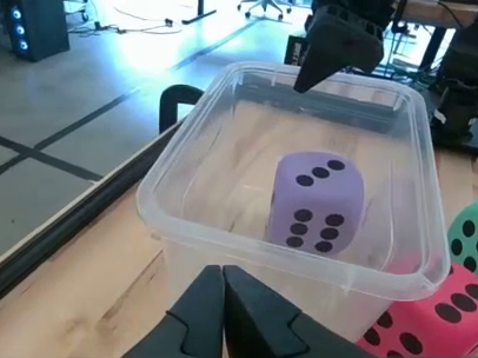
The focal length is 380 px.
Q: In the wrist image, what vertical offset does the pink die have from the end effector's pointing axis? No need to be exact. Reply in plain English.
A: The up/down move of the end effector in its own frame that lines it up with the pink die is 11 centimetres down.
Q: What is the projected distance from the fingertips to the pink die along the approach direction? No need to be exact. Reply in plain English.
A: The axial distance from the jaws to the pink die is 13 centimetres.
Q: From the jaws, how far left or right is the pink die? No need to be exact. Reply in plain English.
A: The left/right gap between the gripper fingers and the pink die measures 16 centimetres to the right.
